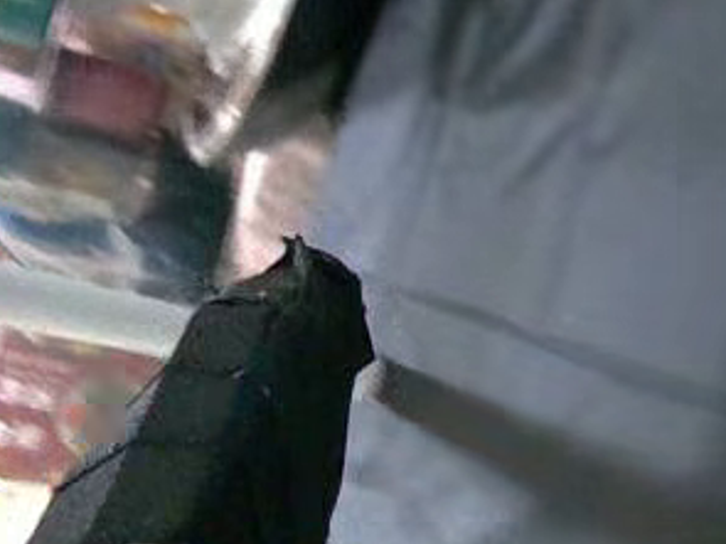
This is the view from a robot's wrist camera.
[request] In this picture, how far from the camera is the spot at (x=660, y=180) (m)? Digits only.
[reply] 0.434
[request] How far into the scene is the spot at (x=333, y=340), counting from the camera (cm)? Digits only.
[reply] 10.0
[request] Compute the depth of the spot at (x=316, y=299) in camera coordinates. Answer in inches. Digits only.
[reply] 3.7
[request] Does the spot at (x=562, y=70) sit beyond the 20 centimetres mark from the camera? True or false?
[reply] True.
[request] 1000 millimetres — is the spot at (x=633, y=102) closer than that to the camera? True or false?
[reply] True.
